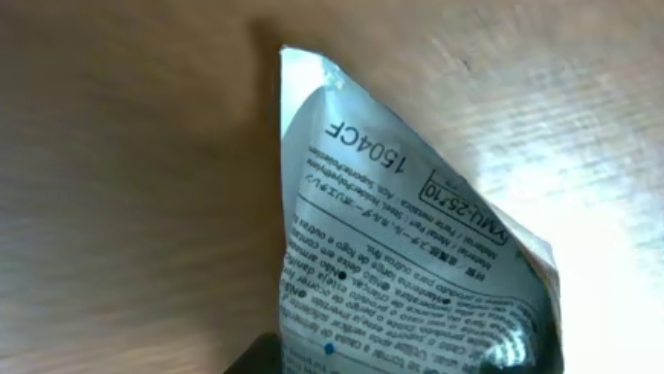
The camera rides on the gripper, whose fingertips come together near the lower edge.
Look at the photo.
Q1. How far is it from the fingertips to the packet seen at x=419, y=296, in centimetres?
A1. 2.4

